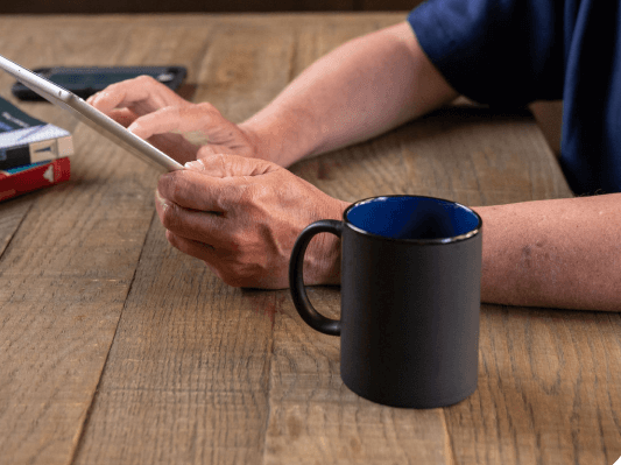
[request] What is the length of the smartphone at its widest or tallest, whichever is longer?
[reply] Roughly 15.6 cm at its longest.
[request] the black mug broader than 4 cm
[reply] yep
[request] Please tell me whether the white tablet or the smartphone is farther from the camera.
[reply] The smartphone, I'd say.
